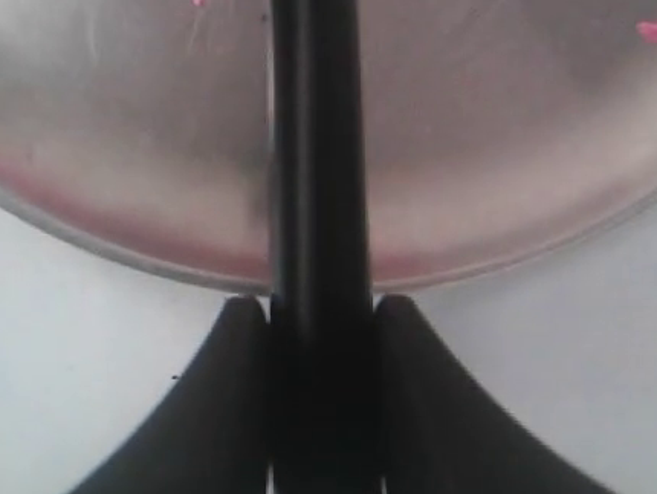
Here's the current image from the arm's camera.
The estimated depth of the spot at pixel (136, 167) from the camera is 175 mm.
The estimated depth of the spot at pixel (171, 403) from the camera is 90 mm.
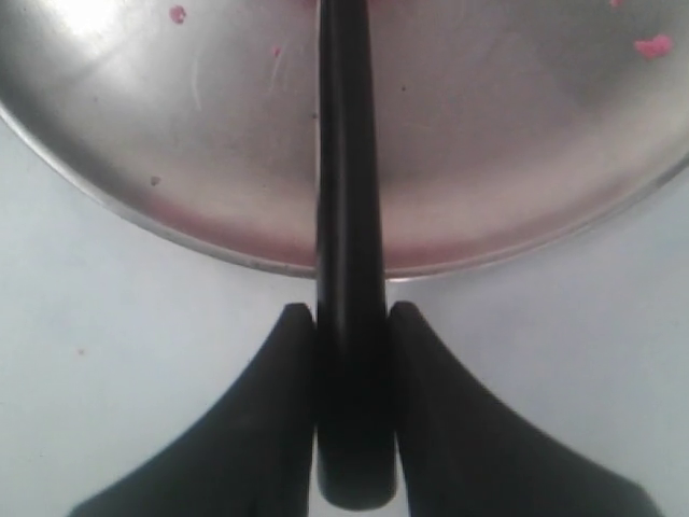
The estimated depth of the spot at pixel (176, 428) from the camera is 171 mm.
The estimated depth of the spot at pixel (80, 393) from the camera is 172 mm.
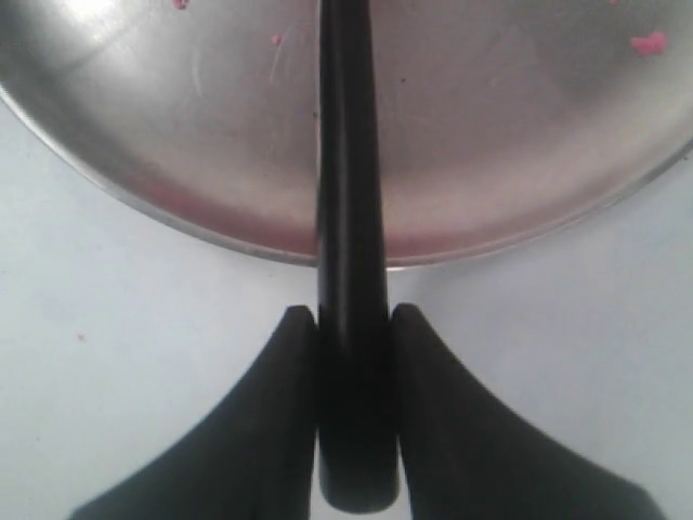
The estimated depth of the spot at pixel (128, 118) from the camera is 162 mm.
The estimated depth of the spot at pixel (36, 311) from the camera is 173 mm.
